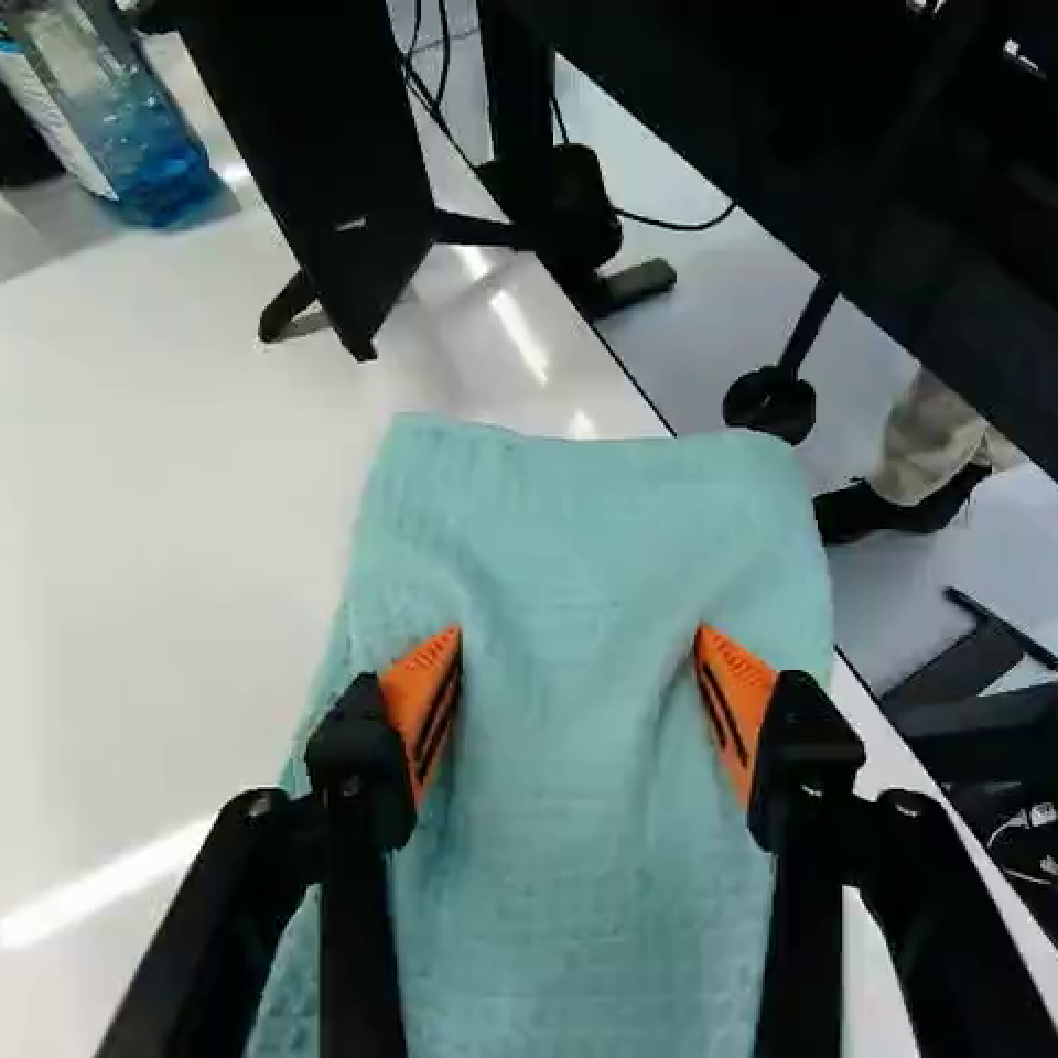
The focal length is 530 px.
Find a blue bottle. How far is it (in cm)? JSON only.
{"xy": [71, 60], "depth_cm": 23.5}
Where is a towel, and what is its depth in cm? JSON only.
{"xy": [585, 880], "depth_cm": 15.4}
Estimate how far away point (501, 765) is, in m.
0.166
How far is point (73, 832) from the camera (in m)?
0.178
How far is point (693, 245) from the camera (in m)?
1.415
